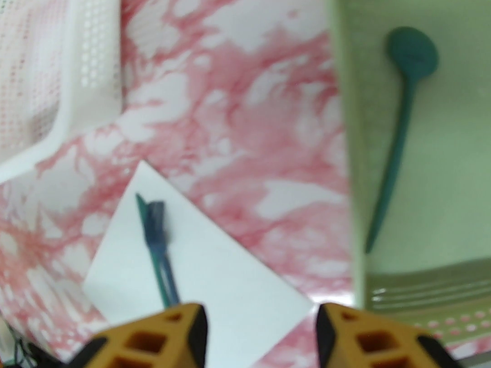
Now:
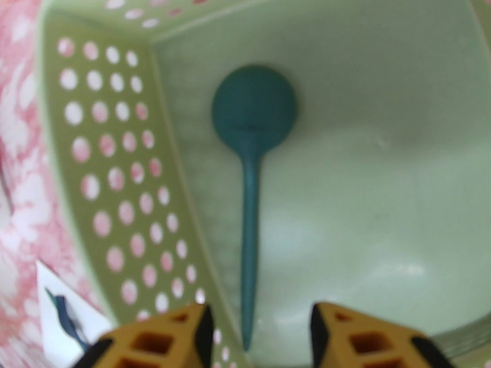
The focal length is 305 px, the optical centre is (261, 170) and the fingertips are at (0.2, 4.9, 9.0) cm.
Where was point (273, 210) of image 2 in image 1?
[416, 123]
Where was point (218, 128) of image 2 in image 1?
[393, 55]
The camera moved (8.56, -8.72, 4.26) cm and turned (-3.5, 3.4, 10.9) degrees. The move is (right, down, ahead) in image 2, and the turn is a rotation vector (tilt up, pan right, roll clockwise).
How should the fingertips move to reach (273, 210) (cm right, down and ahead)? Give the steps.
Same point in image 1: (416, 123)
Lens distortion: too large to triangulate
Depth ≈ 15.8 cm
Right of the camera = (x - centre x) · depth / focal length = (273 - 261) · 15.8 / 305 = 0.6 cm
Down from the camera = (y - centre y) · depth / focal length = (210 - 170) · 15.8 / 305 = 2.1 cm
Offset = (right, down, depth) - fingertips = (0.6, 2.1, 15.8) - (0.2, 4.9, 9.0) = (0.4, -2.8, 6.8) cm
Between the fingers? no
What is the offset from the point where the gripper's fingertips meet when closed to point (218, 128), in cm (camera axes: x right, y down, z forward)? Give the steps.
Same point in image 1: (393, 55)
Lens distortion: too large to triangulate
Depth ≈ 14.5 cm
Right of the camera = (x - centre x) · depth / focal length = (218 - 261) · 14.5 / 305 = -2.0 cm
Down from the camera = (y - centre y) · depth / focal length = (128 - 170) · 14.5 / 305 = -2.0 cm
Offset = (right, down, depth) - fingertips = (-2.0, -2.0, 14.5) - (0.2, 4.9, 9.0) = (-2.2, -6.9, 5.5) cm
Between the fingers? no
